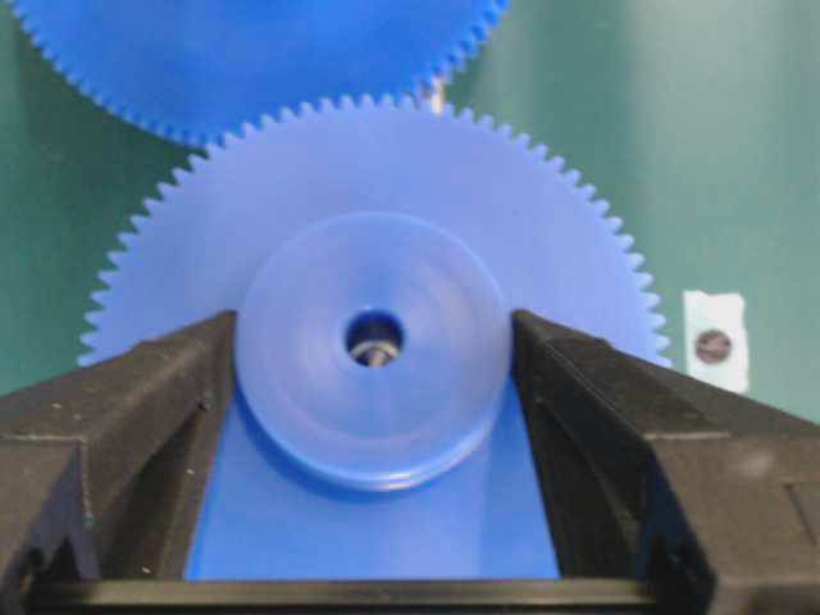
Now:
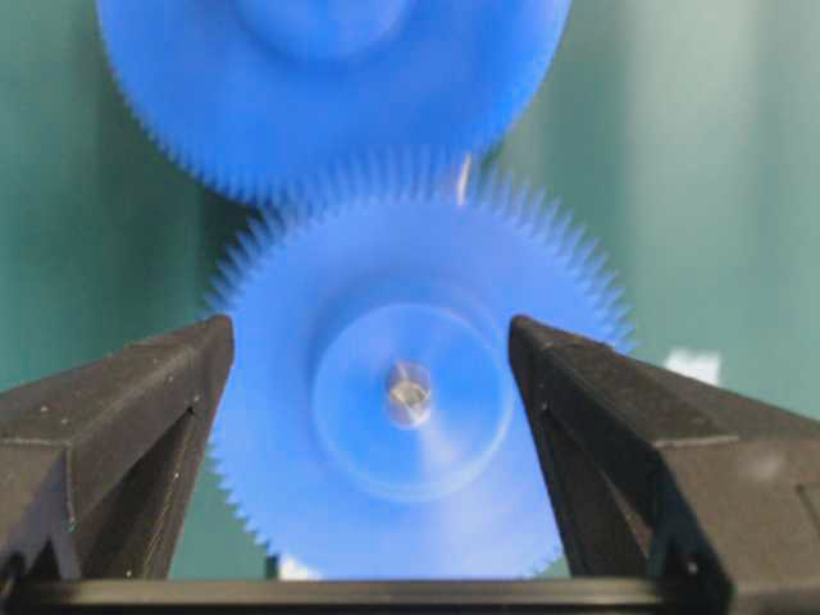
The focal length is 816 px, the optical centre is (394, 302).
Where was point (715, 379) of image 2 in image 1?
[733, 319]
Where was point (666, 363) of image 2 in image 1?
[677, 303]
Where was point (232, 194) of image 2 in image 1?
[166, 130]
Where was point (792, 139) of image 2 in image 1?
out of view
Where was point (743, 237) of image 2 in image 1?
[767, 152]
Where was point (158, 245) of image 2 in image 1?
[87, 195]
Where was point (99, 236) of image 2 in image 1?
[18, 188]
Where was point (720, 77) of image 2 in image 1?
out of view
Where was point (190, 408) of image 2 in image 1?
on the gripper
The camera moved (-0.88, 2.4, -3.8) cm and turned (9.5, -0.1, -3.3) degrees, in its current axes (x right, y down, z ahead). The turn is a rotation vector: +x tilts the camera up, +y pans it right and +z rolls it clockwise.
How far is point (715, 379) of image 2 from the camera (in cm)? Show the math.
Same point in image 1: (733, 319)
Lens distortion: small
Without the rotation = (733, 319) rotated by (-9.5, 0.1, 3.3) degrees = (736, 476)
Parallax in y = 476 - 379 = 97 px
Pixels from centre = 476 - 302 = 174 px
Depth = (focal length × move down - pixels from centre × move ahead) / parallax = (816 × 2.4 - 174 × (-3.8)) / 97 = (1958.4 - (-661.2)) / 97 = 2619.6 / 97 = 27.0 cm
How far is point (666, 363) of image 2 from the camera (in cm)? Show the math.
Same point in image 1: (677, 303)
Lens distortion: small
Without the rotation = (677, 303) rotated by (-9.5, 0.1, 3.3) degrees = (679, 456)
Parallax in y = 456 - 363 = 93 px
Pixels from centre = 456 - 302 = 154 px
Depth = (focal length × move down - pixels from centre × move ahead) / parallax = (816 × 2.4 - 154 × (-3.8)) / 93 = (1958.4 - (-585.2)) / 93 = 2543.6 / 93 = 27.4 cm
